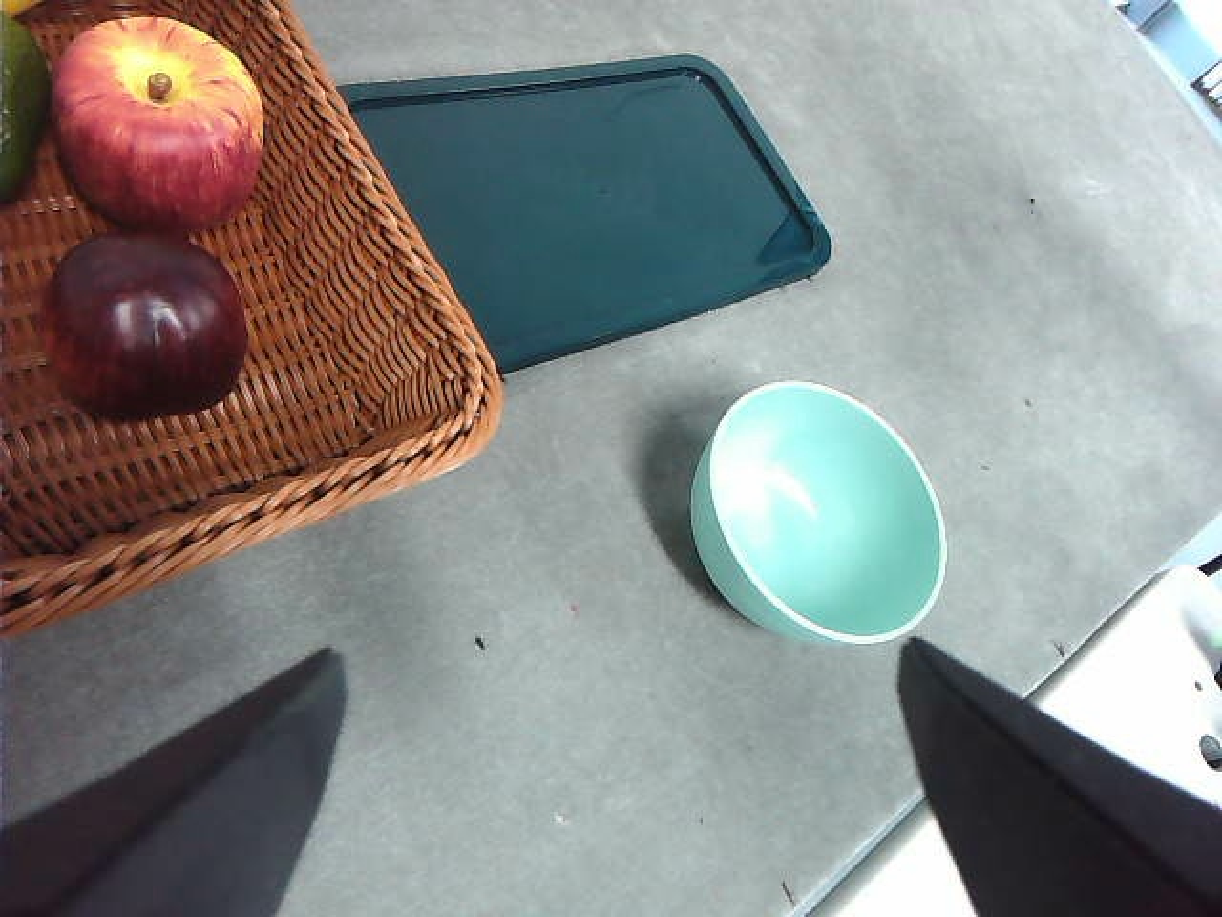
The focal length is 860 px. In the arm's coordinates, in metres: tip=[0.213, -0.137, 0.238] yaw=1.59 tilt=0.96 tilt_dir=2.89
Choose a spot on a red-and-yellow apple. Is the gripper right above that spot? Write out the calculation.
Red-and-yellow apple: at (155, 104)
Going straight down, the gripper lands at: (399, 860)
Gap right in the image ≈ -0.126 m
Gap up in the image ≈ 0.221 m
Image right, in the arm's axes = (cos(yaw), sin(yaw)) = (cos(1.59), sin(1.59)) = (-0.019, 1.000)
Image up, in the arm's axes = (-sin(yaw), cos(yaw)) = (-1.000, -0.019)
Move = gap right × image right + gap up × image up = -0.126 × (-0.019, 1.000) + 0.221 × (-1.000, -0.019) = (-0.219, -0.130) m
Target = tip + move = (0.213, -0.137) + (-0.219, -0.130) = (-0.006, -0.267) m
Length of the move = √((-0.219)² + (-0.130)²) = 0.255 m
Lined up (within 0.02 m)? 0.255 ≥ 0.02, so no
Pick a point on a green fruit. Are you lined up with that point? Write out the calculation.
Green fruit: at (23, 65)
Going straight down, the gripper lands at: (399, 860)
Gap right in the image ≈ -0.172 m
Gap up in the image ≈ 0.236 m
Image right, in the arm's axes = (cos(yaw), sin(yaw)) = (cos(1.59), sin(1.59)) = (-0.019, 1.000)
Image up, in the arm's axes = (-sin(yaw), cos(yaw)) = (-1.000, -0.019)
Move = gap right × image right + gap up × image up = -0.172 × (-0.019, 1.000) + 0.236 × (-1.000, -0.019) = (-0.233, -0.176) m
Target = tip + move = (0.213, -0.137) + (-0.233, -0.176) = (-0.020, -0.313) m
Length of the move = √((-0.233)² + (-0.176)²) = 0.292 m
Lined up (within 0.02 m)? 0.292 ≥ 0.02, so no
